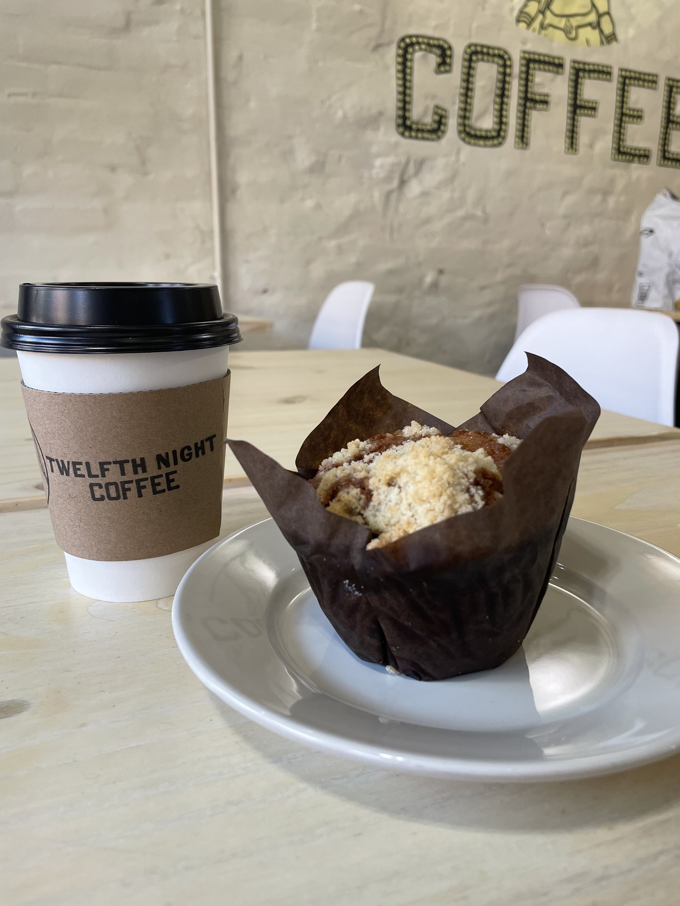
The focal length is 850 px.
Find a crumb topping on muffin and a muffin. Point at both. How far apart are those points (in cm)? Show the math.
Crumb topping on muffin: at (411, 478), depth: about 28.3 cm
Muffin: at (432, 517), depth: about 26.9 cm
Offset across the image: about 1.3 cm
Depth offset = 28.3 - 26.9 = 1.4 cm
Distance = sqrt(offset across the image^2 + depth offset^2) = sqrt(1.3^2 + 1.4^2) = 1.9 cm
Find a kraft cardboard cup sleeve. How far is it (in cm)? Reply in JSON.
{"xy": [132, 467], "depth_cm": 30.9}
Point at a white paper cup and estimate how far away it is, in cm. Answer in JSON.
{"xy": [125, 382], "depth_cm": 30.0}
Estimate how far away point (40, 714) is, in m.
0.27
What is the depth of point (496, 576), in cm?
26.8
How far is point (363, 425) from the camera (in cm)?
36.5
